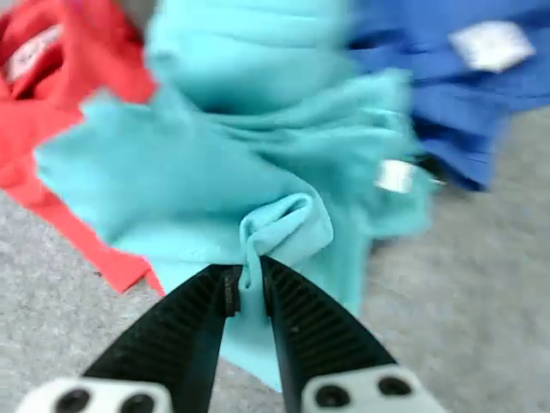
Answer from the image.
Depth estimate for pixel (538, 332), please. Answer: approximately 24.2 centimetres
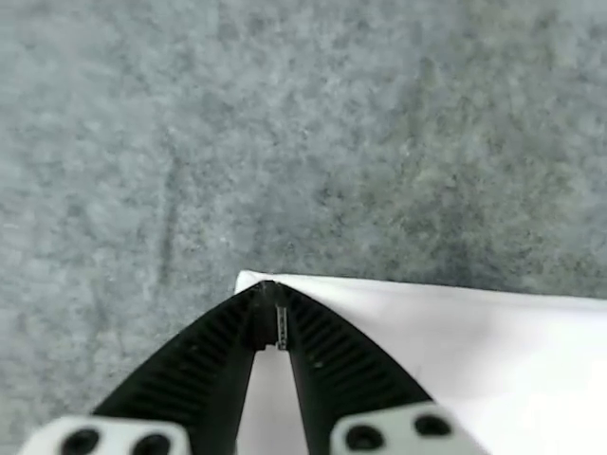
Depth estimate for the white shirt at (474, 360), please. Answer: approximately 12.9 centimetres
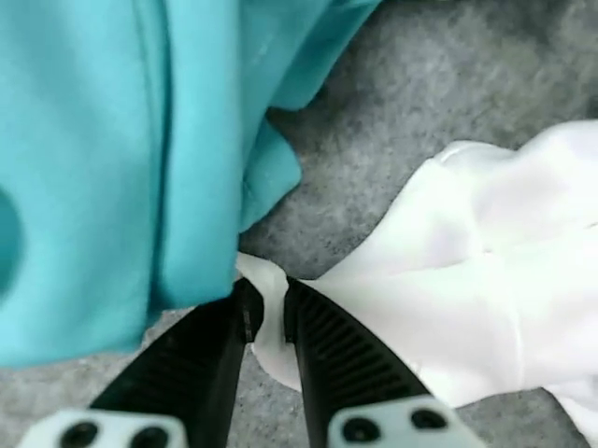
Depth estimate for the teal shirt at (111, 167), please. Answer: approximately 8.4 centimetres
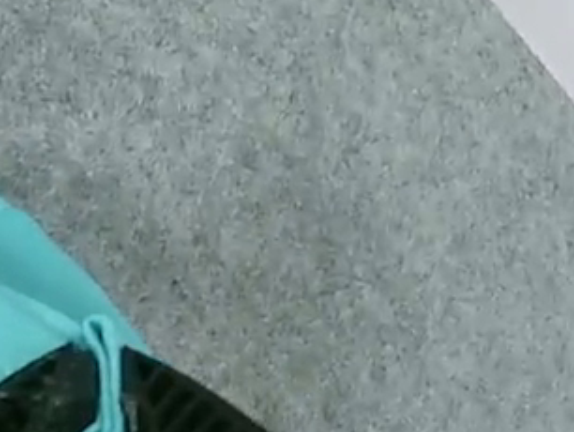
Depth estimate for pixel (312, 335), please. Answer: approximately 33.6 centimetres
